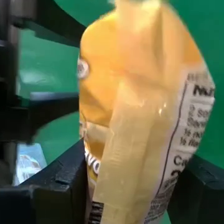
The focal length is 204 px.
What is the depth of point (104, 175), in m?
0.066
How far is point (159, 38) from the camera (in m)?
0.060
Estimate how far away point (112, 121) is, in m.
0.063
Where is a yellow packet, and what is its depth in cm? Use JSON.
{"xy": [140, 106], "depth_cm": 6.1}
